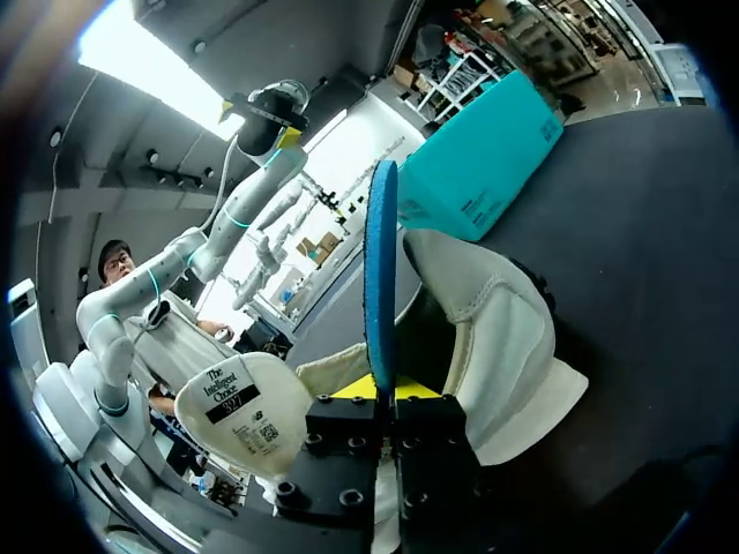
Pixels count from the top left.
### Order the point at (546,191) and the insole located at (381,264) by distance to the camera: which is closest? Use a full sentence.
Of the point at (546,191) and the insole located at (381,264), the one in front from the camera's view is the insole located at (381,264).

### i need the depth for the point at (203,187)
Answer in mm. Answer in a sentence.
The distance from the camera to the point at (203,187) comes out to 2851 mm.

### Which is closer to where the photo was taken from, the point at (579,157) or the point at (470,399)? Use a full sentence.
Weighing the point at (579,157) against the point at (470,399) for camera distance, the nearer is the point at (470,399).

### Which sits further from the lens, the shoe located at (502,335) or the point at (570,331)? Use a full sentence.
Looking at the point at (570,331) and the shoe located at (502,335), the one further back is the point at (570,331).

